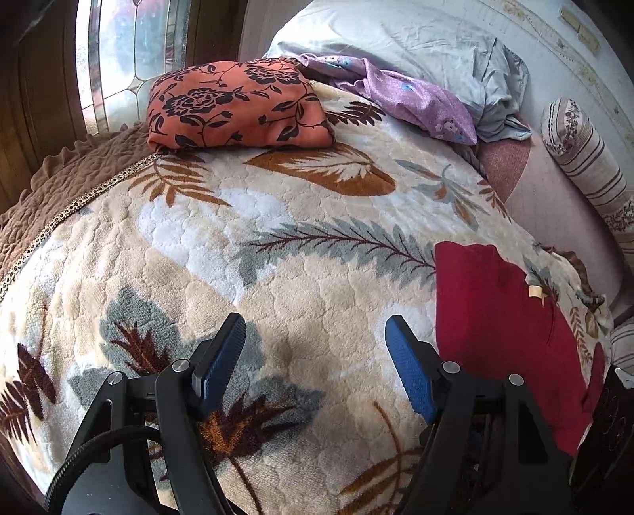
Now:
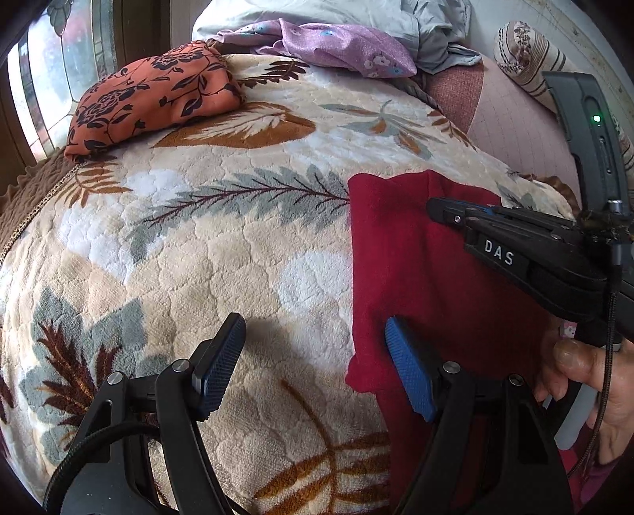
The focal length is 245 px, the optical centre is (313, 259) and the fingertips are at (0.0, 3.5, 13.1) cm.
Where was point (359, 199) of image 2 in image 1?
[446, 266]
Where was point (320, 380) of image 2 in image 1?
[398, 403]
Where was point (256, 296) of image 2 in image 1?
[359, 335]
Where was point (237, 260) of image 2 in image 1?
[344, 302]
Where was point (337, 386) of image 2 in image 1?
[408, 408]
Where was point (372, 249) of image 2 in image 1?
[454, 310]
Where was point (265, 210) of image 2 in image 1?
[364, 261]
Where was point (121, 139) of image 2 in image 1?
[214, 145]
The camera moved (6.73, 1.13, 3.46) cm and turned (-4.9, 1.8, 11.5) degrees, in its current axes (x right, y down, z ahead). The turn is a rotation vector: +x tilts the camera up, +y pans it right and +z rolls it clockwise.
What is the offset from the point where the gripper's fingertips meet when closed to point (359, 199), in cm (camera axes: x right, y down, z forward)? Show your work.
Match in image 1: (446, 266)
Lens distortion: too large to triangulate
Depth ≈ 15.7 cm
Right of the camera ≈ 3.0 cm
Down from the camera ≈ -4.0 cm
Offset = (right, down, depth) − fingertips = (3.0, -4.0, 15.7) − (0.0, 3.5, 13.1) = (3.0, -7.5, 2.6) cm
Between the fingers? no
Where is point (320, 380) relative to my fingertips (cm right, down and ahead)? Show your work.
Match in image 1: (398, 403)
Lens distortion: too large to triangulate
Depth ≈ 11.4 cm
Right of the camera ≈ 0.3 cm
Down from the camera ≈ 6.2 cm
Offset = (right, down, depth) − fingertips = (0.3, 6.2, 11.4) − (0.0, 3.5, 13.1) = (0.3, 2.7, -1.7) cm
Between the fingers? no
